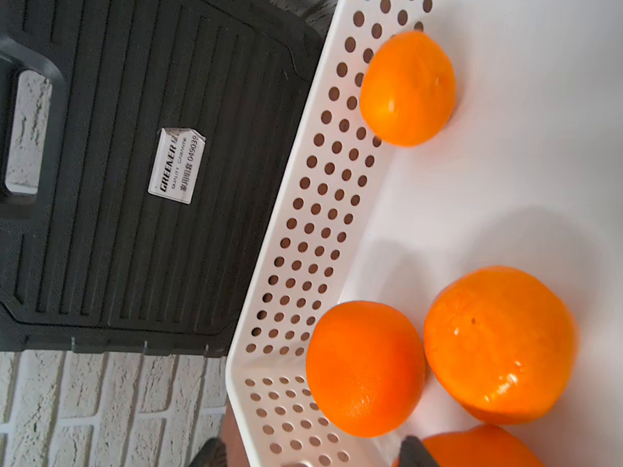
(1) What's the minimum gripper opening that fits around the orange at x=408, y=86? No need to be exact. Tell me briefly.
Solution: Roughly 5cm.
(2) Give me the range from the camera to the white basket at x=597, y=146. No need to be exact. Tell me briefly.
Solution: Looks like 15cm.
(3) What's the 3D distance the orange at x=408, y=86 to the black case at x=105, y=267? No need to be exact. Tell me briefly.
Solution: Approximately 30cm.
